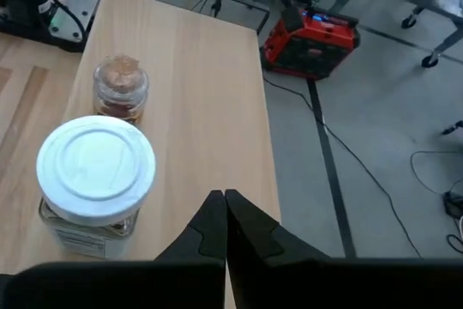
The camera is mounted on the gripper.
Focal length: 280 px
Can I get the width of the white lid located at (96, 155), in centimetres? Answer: The white lid located at (96, 155): about 4.5 centimetres.
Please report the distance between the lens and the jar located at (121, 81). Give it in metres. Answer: Roughly 0.195 metres.
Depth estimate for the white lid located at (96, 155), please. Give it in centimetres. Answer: The camera is 11.3 centimetres from the white lid located at (96, 155).
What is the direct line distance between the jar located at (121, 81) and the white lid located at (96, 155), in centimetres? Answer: My estimate is 9.7 centimetres.
